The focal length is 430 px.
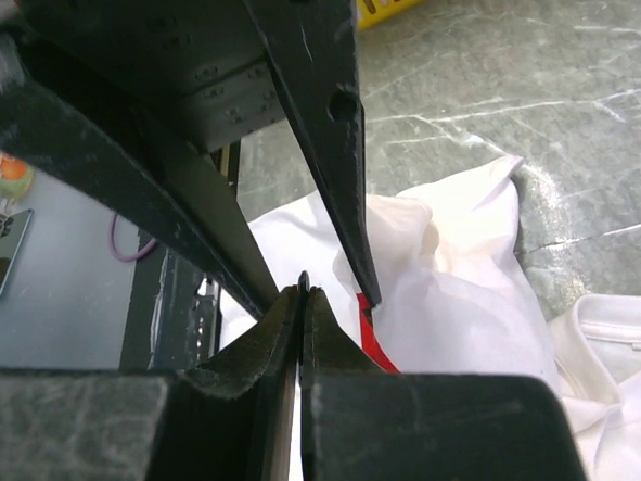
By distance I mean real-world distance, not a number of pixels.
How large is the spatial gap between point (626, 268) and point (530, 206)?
7.6 cm

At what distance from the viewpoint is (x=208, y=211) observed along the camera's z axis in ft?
0.436

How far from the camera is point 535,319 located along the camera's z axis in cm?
22.7

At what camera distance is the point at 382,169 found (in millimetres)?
409

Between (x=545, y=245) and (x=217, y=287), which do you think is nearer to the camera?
(x=545, y=245)

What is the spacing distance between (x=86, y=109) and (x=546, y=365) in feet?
0.698

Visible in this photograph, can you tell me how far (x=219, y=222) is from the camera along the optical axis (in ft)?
0.458

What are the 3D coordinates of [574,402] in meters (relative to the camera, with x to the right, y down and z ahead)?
(0.137, 0.087, 0.227)

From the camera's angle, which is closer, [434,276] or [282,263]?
[434,276]

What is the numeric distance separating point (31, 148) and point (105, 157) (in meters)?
0.015

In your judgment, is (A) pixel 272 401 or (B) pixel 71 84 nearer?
(A) pixel 272 401

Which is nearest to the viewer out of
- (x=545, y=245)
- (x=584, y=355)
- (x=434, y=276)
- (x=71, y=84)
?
(x=71, y=84)

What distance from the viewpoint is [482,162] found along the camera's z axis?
361 millimetres

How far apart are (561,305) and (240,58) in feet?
0.888

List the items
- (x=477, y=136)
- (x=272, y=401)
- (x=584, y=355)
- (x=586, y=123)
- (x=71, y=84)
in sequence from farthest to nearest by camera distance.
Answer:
(x=477, y=136) > (x=586, y=123) > (x=584, y=355) > (x=71, y=84) > (x=272, y=401)

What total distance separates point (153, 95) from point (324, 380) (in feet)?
0.355

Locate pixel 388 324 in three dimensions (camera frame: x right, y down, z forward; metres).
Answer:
(0.030, 0.037, 0.190)

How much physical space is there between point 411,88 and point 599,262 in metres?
0.242

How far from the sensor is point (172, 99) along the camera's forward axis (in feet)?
0.402

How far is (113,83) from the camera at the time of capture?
112 mm

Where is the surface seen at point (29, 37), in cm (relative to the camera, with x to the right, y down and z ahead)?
(-5.8, -4.0, 8.4)

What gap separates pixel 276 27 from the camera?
8.5 centimetres

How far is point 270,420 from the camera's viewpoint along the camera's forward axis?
2.49 inches
